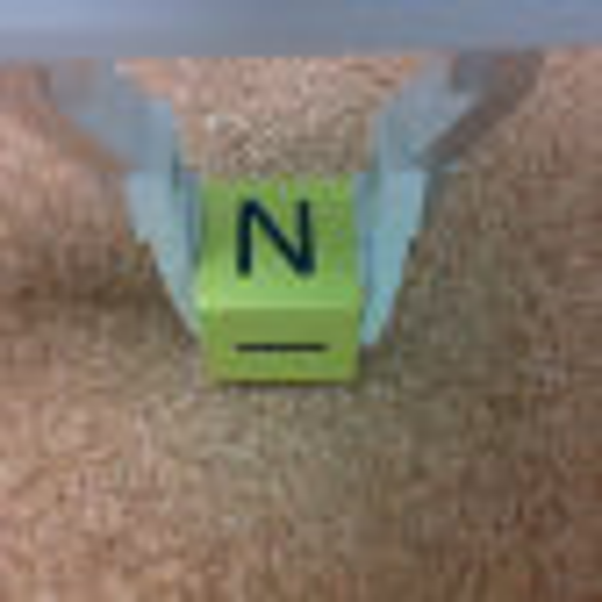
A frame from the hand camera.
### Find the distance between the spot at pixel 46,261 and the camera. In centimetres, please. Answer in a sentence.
It's about 20.6 cm away.

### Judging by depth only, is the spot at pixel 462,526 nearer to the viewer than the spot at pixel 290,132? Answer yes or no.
Yes

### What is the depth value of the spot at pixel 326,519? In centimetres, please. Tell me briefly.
About 16.9 cm.

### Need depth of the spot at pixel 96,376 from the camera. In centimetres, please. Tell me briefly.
Close to 18.8 cm.

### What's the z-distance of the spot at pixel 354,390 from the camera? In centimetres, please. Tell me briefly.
Approximately 18.5 cm.

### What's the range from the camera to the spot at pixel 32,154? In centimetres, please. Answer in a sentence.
It's roughly 22.7 cm from the lens.

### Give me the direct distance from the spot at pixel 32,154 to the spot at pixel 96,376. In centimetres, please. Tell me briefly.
About 7.9 cm apart.

